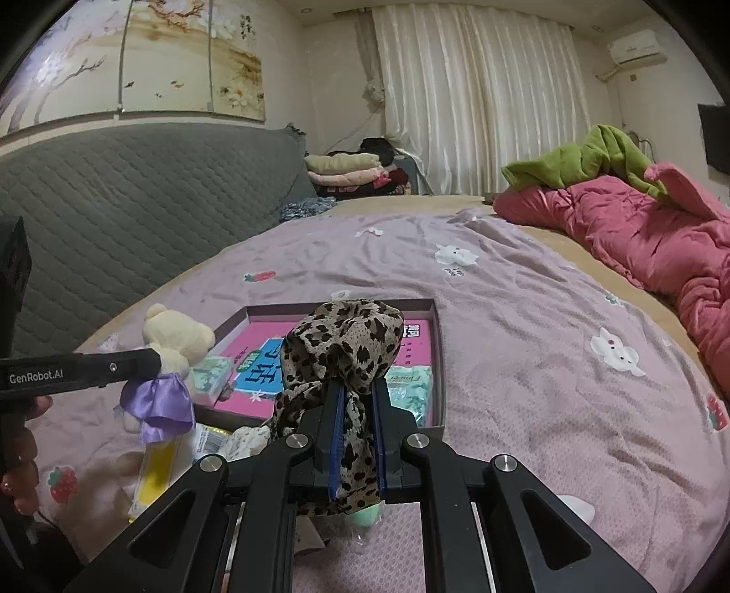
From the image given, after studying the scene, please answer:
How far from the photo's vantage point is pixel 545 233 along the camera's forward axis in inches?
29.06

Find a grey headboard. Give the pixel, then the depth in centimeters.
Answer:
(137, 200), 59.5 centimeters

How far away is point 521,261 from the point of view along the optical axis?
0.514 m

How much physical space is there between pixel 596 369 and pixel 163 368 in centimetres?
41.4

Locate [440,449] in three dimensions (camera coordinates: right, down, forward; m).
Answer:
(0.024, 0.041, 0.074)

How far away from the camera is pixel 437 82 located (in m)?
1.947

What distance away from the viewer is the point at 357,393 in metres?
0.113

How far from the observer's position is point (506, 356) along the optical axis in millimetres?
285

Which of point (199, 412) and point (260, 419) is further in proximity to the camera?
point (199, 412)

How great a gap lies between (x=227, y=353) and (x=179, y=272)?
593mm

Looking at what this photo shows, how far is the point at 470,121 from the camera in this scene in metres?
2.097

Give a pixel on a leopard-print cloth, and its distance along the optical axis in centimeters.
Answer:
(345, 342), 11.1 centimeters

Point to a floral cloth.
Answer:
(246, 440)

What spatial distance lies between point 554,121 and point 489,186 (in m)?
1.115

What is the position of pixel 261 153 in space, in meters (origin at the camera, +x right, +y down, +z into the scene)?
(-0.519, -0.833, 1.244)

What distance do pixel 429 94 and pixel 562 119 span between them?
1.429 m

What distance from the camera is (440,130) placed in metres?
2.227

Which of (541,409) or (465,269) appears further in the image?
(465,269)

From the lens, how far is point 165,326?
17.6cm

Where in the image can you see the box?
[436, 347]

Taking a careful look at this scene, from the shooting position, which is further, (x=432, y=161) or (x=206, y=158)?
(x=432, y=161)
